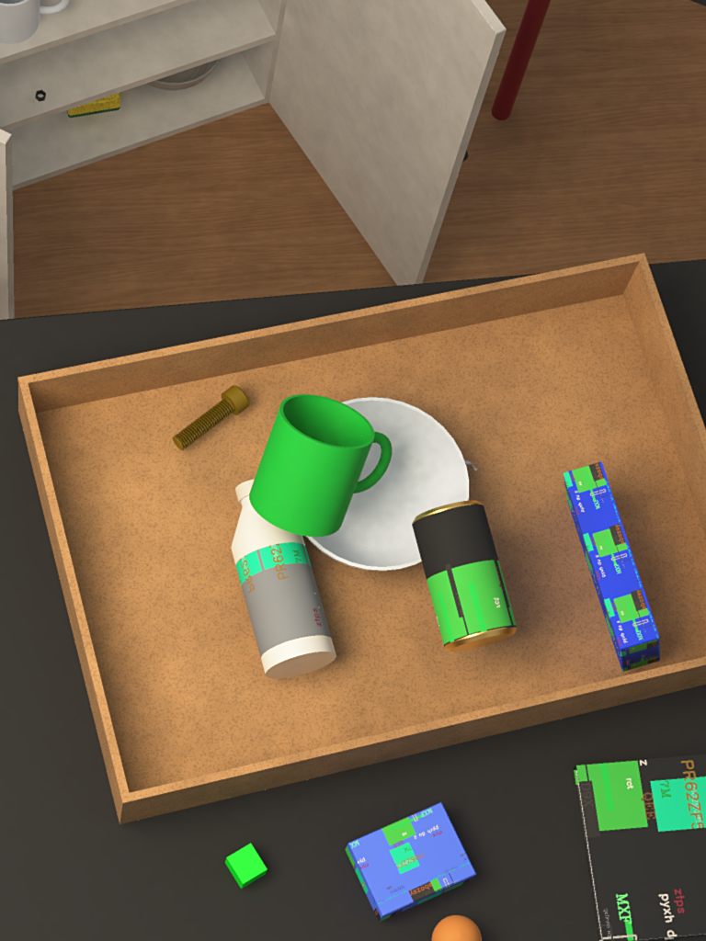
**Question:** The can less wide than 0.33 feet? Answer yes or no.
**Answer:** Yes.

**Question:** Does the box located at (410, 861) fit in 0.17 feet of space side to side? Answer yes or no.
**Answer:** No.

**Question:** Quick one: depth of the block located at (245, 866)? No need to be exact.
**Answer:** The block located at (245, 866) sits about 7 feet away.

